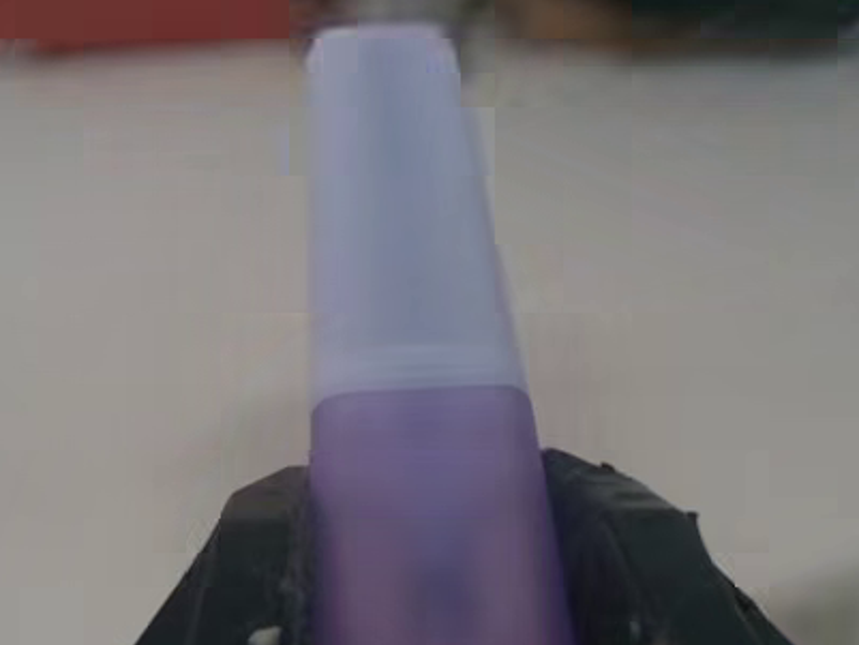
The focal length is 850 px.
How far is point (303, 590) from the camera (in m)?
0.075
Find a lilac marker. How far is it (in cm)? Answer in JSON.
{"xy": [440, 603], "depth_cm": 8.4}
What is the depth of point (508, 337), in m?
0.108
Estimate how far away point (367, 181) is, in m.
0.125
